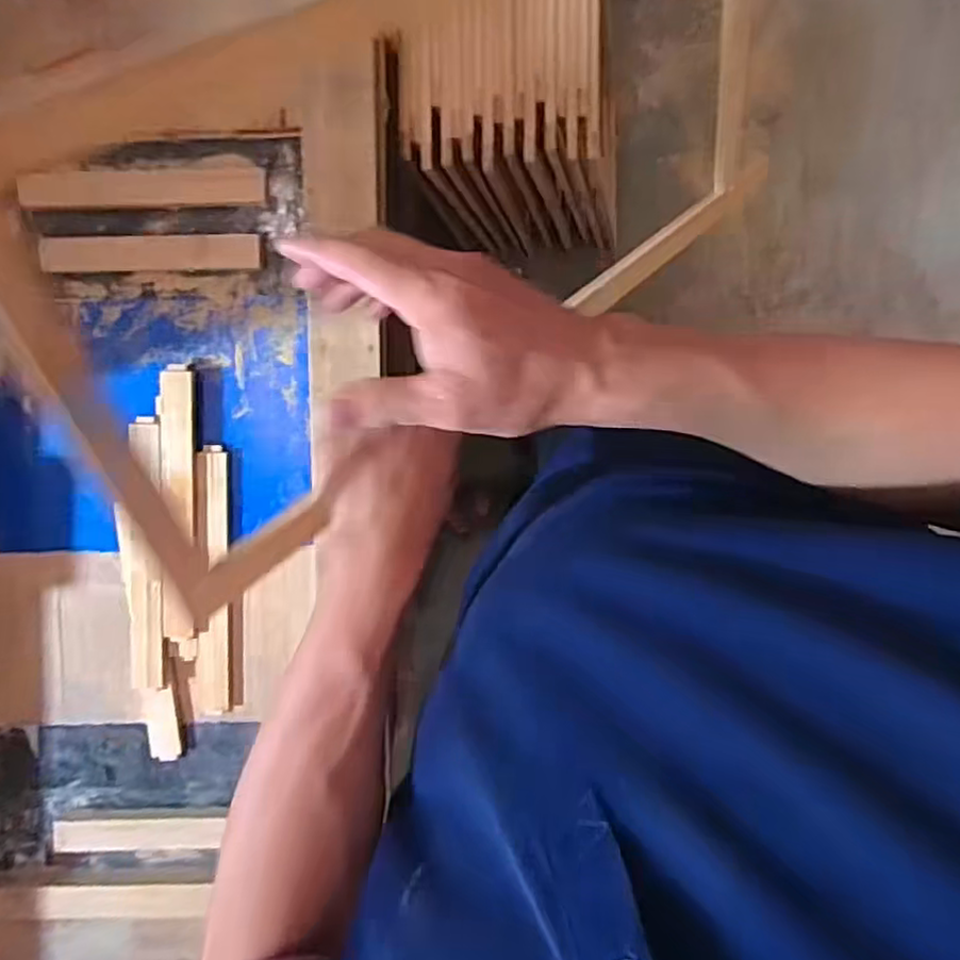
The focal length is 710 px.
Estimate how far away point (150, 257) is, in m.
0.643
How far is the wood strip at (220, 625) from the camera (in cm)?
66.9
